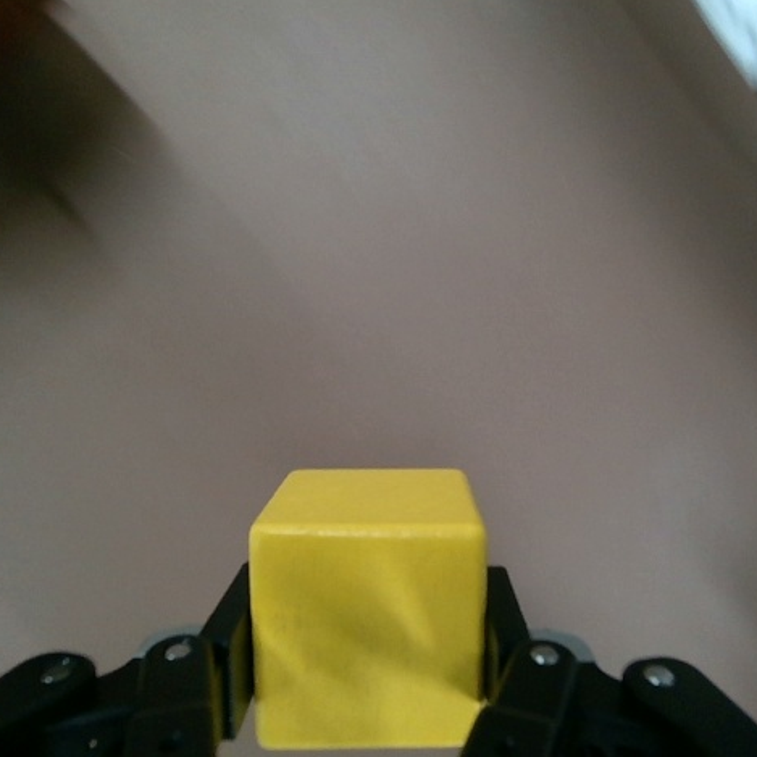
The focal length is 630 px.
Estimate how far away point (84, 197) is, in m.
0.473
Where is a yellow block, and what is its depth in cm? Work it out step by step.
Location: (368, 610)
Endpoints: (251, 610), (485, 608)
Apparent size = sqrt((485 - 251)^2 + (610 - 608)^2) = 234 px
Real size ≈ 5.0 cm
Distance = focal length * real size / apparent size = 630 * 5.0 / 234 = 13.5 cm
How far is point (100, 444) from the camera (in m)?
0.495
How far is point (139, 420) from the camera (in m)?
0.493
